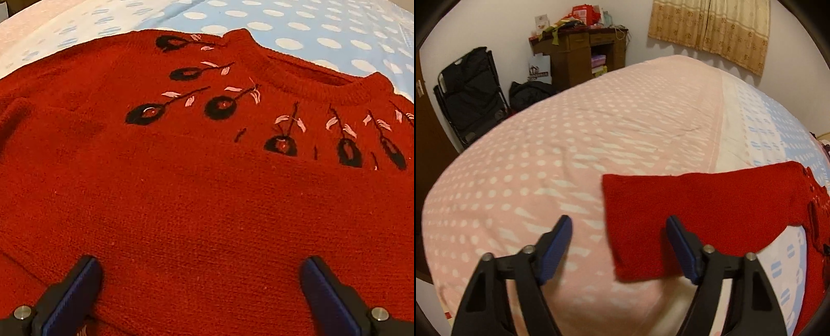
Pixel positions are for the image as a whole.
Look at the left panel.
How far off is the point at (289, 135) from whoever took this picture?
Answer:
16.2 centimetres
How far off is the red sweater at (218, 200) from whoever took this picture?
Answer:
12.7 centimetres
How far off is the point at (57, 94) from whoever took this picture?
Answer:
18.9 centimetres
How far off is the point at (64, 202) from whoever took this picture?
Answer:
12.2 centimetres
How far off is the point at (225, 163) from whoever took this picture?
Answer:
14.1 centimetres
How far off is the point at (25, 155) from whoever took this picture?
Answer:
14.0 centimetres
